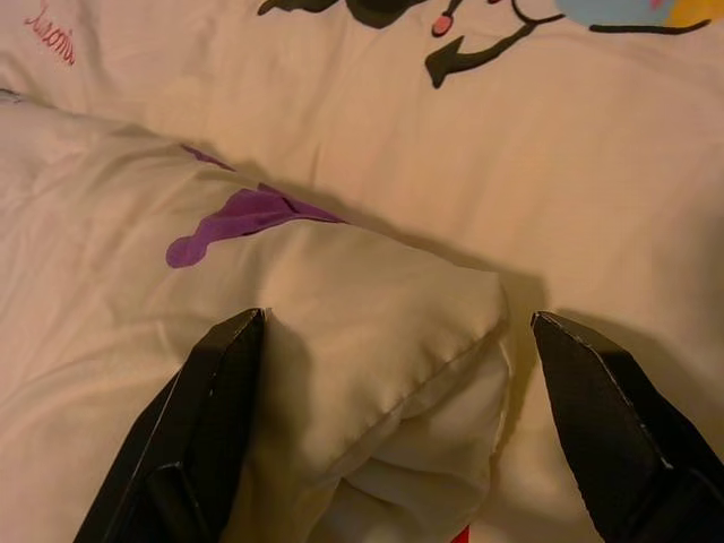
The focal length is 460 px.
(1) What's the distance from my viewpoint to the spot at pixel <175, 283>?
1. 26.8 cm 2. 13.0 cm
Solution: 2
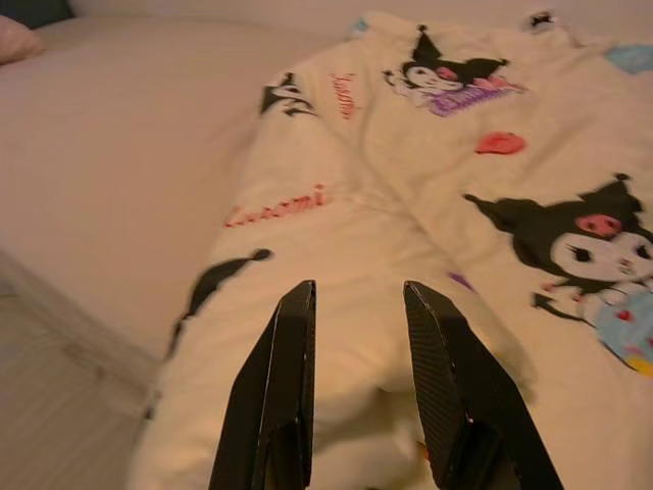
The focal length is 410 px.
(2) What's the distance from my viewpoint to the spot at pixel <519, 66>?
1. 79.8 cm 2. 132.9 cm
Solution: 1
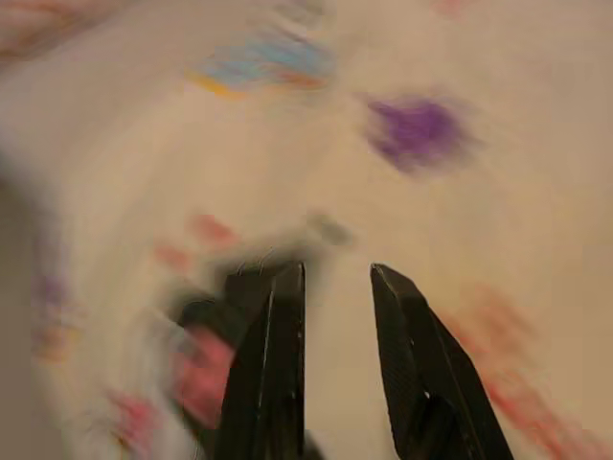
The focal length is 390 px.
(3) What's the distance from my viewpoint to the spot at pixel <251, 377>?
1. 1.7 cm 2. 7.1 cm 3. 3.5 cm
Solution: 2
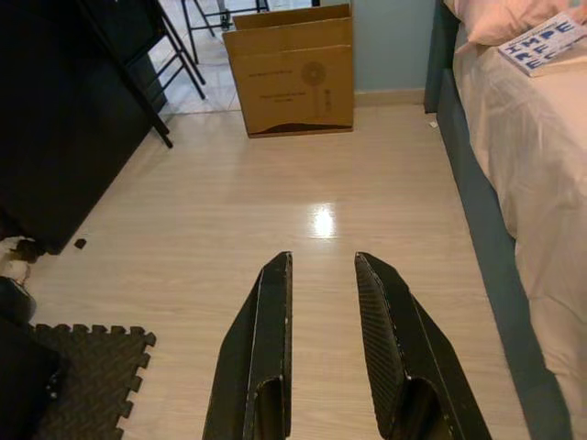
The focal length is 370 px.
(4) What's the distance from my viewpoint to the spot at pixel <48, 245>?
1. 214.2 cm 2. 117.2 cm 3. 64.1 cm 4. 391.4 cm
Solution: 2
